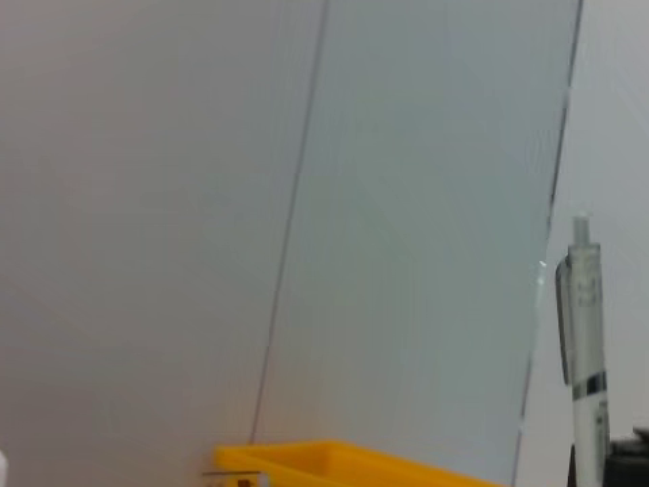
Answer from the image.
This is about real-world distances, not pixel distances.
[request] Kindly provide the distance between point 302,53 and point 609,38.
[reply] Somewhere around 0.459m.
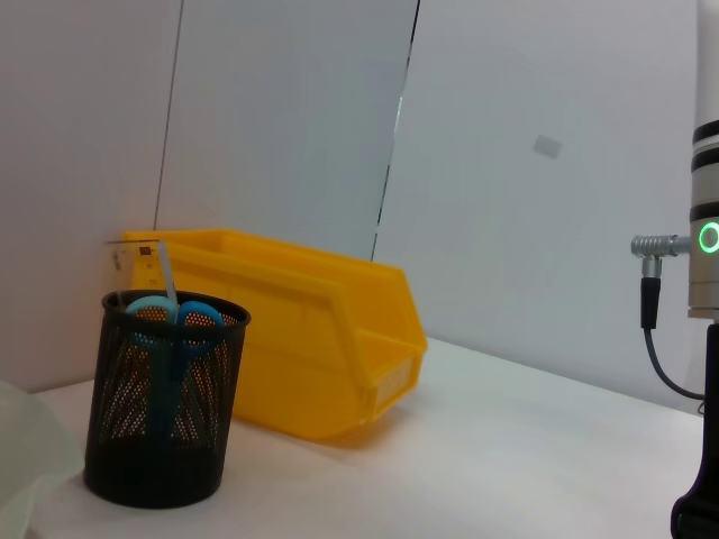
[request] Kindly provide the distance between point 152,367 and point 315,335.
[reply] Somewhere around 0.137m.
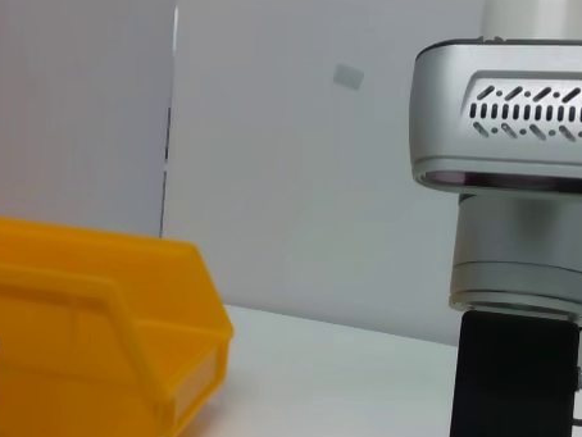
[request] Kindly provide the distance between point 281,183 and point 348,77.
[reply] Somewhere around 0.134m.
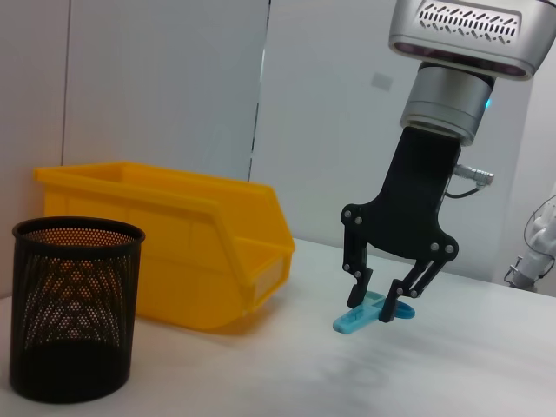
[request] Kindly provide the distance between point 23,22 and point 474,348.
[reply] Somewhere around 0.508m.
